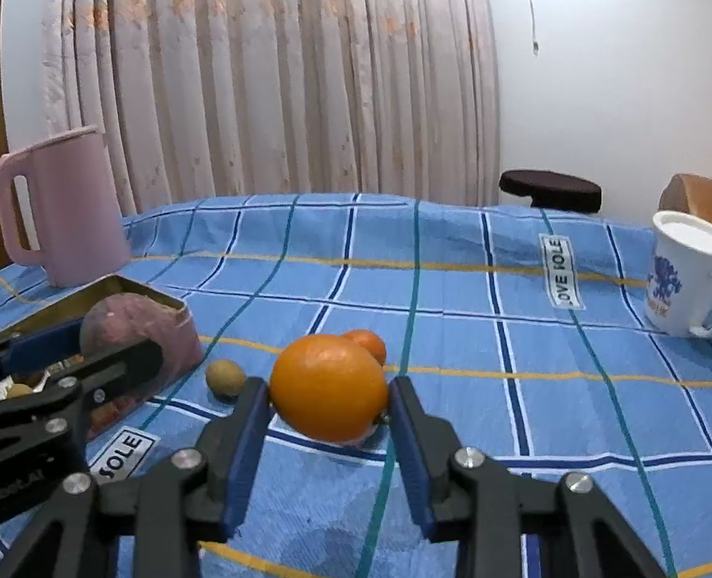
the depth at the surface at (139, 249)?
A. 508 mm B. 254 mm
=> A.
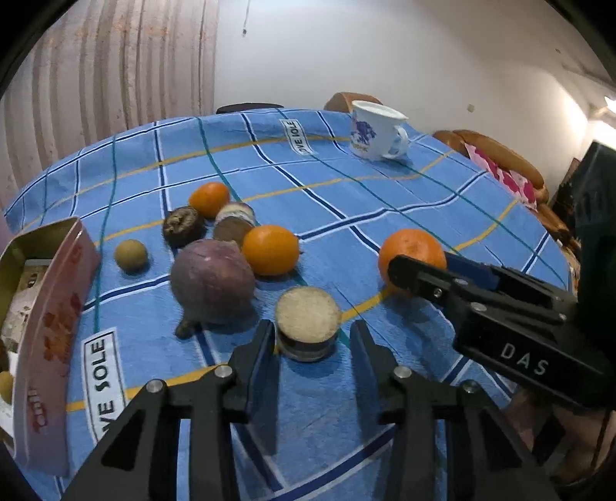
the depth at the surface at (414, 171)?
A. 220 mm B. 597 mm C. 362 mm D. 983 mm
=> C.
